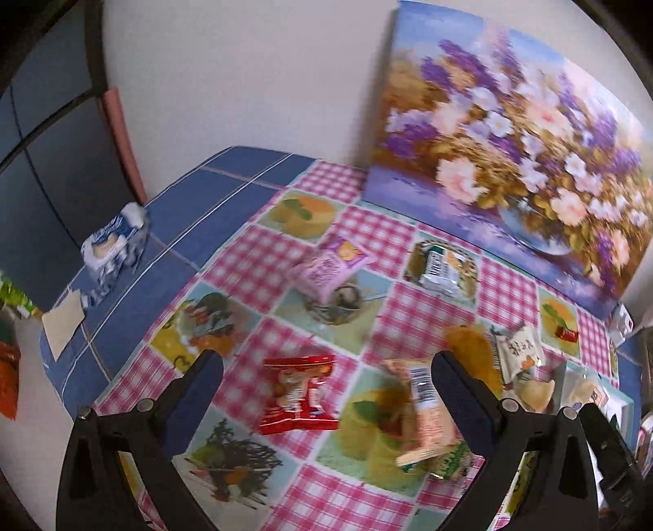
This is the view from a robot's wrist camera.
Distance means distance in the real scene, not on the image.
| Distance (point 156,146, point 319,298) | 44 inches |
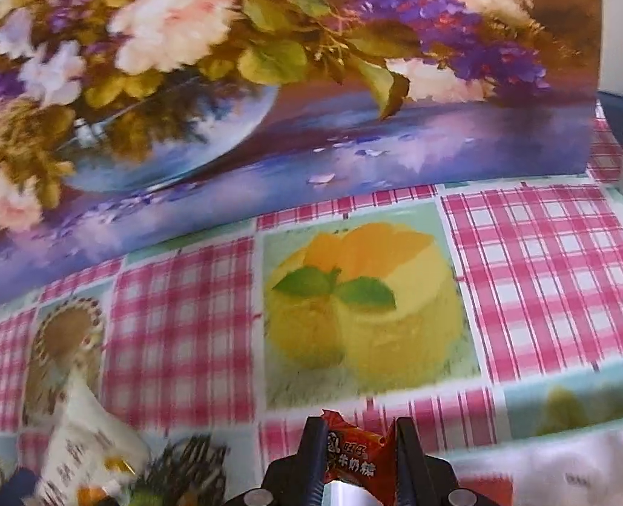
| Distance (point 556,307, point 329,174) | 6 inches |
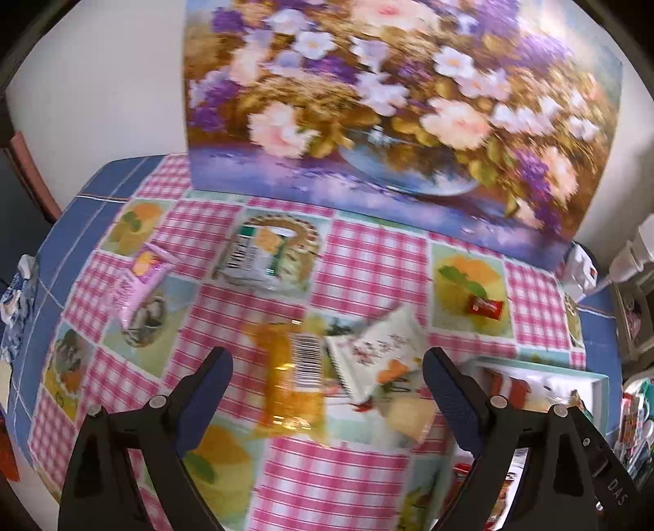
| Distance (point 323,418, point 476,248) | 11 inches |
